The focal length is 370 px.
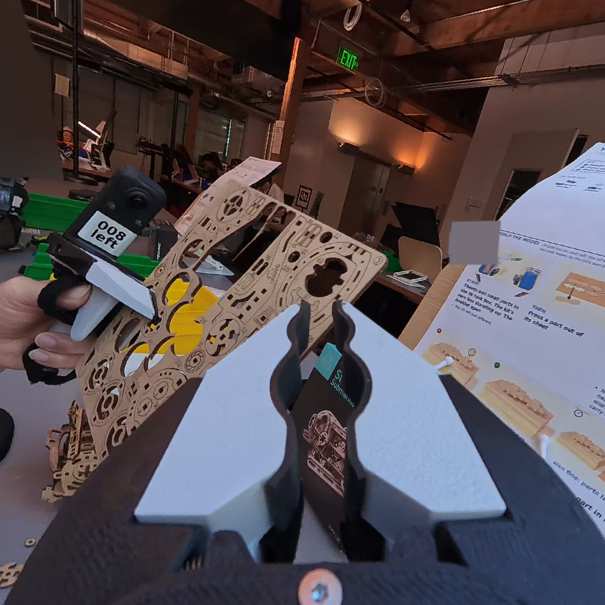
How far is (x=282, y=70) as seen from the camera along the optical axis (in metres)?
5.338

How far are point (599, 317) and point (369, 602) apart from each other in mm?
384

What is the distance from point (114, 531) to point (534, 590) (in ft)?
0.216

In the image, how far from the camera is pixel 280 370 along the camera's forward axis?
97 mm

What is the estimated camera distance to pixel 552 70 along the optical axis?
410.4 cm

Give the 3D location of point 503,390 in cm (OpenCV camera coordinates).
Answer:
(20.9, 9.5, 36.1)

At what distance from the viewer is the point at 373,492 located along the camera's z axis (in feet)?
0.215

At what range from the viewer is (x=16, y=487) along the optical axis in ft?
1.313

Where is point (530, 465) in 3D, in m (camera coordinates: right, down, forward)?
(0.044, 0.032, 0.066)

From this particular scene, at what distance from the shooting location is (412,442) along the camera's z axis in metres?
0.073

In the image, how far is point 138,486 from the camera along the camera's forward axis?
6.8 centimetres

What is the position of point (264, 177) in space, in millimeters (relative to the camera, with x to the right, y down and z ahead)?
(-124, -421, 1369)

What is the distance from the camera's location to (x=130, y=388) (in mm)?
226

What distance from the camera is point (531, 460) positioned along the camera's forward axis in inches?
2.65

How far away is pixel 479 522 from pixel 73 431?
0.441 meters
